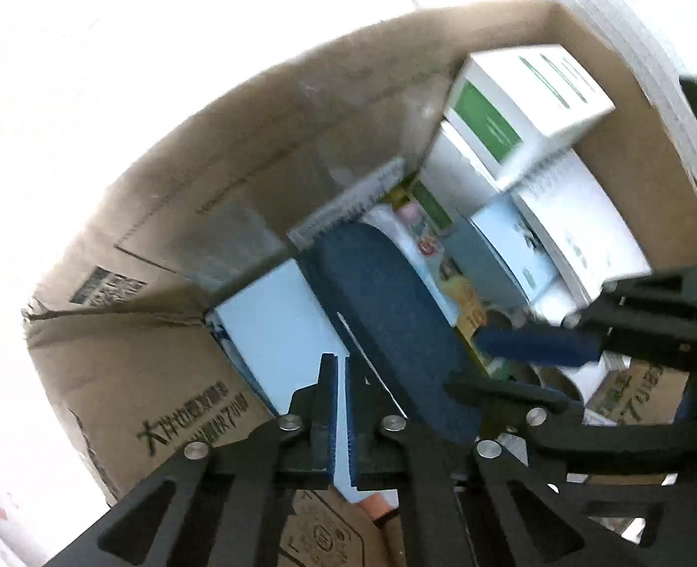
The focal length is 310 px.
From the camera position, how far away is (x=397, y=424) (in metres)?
0.079

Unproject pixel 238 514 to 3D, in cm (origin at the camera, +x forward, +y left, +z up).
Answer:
(4.5, 2.2, -4.6)

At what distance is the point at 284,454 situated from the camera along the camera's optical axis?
0.070 meters

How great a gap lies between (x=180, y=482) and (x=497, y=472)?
7.5cm

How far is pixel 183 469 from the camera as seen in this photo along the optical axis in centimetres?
5.7

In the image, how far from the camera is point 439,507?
1.85 inches

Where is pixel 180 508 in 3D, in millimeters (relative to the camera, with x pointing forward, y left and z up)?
(44, 35, -47)

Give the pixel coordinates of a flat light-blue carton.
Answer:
[272,331]

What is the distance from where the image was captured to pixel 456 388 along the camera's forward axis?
0.103 metres

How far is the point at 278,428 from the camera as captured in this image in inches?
3.05

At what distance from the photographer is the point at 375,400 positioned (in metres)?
0.094

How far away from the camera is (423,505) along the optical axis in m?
0.048
